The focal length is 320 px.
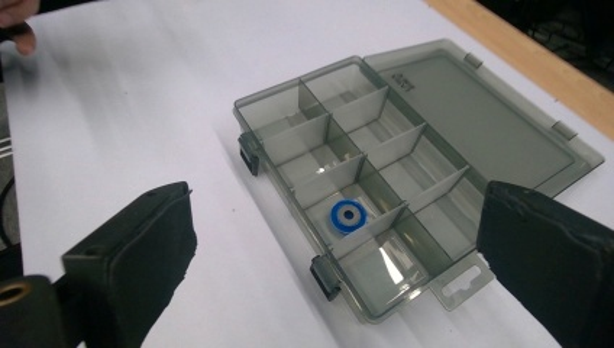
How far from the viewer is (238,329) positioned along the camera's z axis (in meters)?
0.21

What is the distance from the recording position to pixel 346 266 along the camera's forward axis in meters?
0.23

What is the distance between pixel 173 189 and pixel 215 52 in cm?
32.1

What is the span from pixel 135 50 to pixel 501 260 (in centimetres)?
40.9

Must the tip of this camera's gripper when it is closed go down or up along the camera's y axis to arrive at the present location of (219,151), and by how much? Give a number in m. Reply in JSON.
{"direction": "up", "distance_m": 0.027}

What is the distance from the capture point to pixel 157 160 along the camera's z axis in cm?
28.1

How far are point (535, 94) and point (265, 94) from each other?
0.29 metres

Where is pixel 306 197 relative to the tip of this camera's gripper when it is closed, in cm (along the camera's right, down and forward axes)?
(-0.9, 1.2, 12.9)

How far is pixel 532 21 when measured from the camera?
1534 mm

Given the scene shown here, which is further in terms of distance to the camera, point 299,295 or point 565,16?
point 565,16

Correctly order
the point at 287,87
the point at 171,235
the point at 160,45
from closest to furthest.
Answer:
the point at 171,235 → the point at 287,87 → the point at 160,45

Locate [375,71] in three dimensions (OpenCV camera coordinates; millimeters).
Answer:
(64, -94, 290)

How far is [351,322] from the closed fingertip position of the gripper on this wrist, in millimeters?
140

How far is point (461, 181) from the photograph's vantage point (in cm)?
25.7

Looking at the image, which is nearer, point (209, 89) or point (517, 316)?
point (517, 316)

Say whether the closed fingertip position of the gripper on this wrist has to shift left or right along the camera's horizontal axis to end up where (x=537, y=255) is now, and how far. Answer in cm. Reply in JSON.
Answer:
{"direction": "right", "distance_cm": 4.4}

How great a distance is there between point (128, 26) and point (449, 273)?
43.5 cm

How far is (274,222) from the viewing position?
9.89 inches

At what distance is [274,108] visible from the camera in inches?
11.45

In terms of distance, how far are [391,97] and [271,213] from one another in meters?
0.15

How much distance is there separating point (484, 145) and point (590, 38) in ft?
5.58

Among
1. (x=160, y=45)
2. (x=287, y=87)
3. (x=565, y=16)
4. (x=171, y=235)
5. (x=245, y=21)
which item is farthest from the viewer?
(x=565, y=16)

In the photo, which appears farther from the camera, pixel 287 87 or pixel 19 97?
pixel 19 97

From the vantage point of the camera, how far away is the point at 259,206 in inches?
10.19

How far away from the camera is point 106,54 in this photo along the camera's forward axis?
13.99 inches

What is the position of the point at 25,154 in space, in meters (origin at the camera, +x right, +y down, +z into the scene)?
(-0.251, -0.017, 0.279)

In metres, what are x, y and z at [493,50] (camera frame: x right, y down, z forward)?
(0.239, -0.159, 0.401)
